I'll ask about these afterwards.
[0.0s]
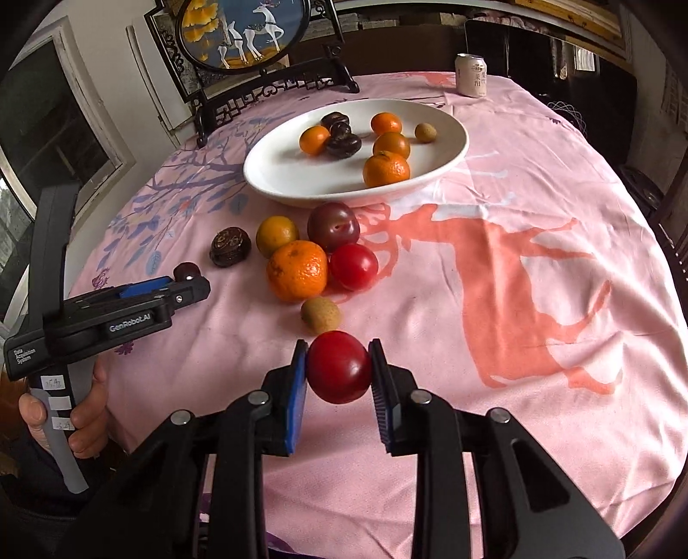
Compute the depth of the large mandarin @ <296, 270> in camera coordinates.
16.6 centimetres
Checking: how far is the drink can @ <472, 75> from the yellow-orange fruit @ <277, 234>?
48.2 centimetres
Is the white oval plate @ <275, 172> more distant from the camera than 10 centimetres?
yep
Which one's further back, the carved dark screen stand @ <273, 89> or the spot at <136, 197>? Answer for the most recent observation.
the carved dark screen stand @ <273, 89>
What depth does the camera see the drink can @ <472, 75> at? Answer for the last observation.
33.8 centimetres
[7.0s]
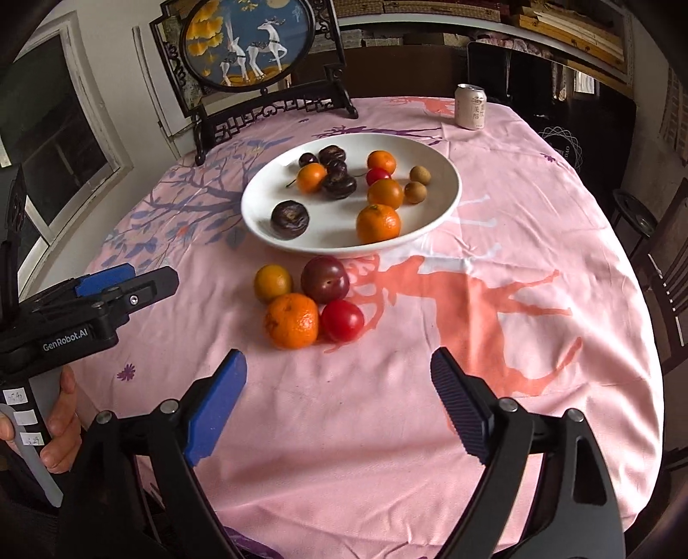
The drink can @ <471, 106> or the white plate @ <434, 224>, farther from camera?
the drink can
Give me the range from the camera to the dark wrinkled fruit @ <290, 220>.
26.1 centimetres
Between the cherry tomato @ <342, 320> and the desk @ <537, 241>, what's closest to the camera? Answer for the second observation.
the cherry tomato
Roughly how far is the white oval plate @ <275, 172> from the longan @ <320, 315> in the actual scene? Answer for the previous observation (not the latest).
20.8 centimetres
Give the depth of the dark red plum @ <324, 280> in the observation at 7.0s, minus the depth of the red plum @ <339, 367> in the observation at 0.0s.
9.9 centimetres
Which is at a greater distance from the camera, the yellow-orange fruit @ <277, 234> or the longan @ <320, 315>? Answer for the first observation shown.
the yellow-orange fruit
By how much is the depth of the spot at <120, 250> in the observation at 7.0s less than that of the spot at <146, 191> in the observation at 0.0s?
7.0 centimetres
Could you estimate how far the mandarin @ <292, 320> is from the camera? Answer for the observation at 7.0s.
18.3 centimetres
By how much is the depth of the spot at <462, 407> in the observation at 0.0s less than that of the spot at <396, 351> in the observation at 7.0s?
6.9 centimetres
